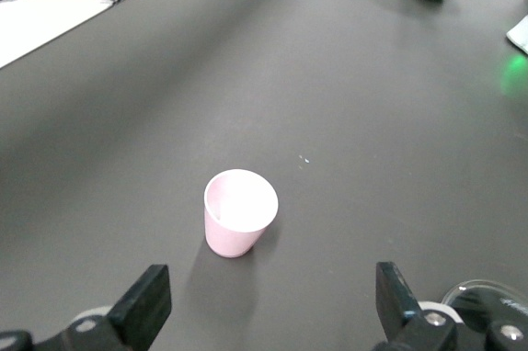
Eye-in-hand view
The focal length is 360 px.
1. What's the camera depth reading for the cup? Use a full sentence.
From the lens, the cup is about 16.3 in away.
2. Is the breadth of the cup smaller than 4.9 in? Yes or no?
Yes.
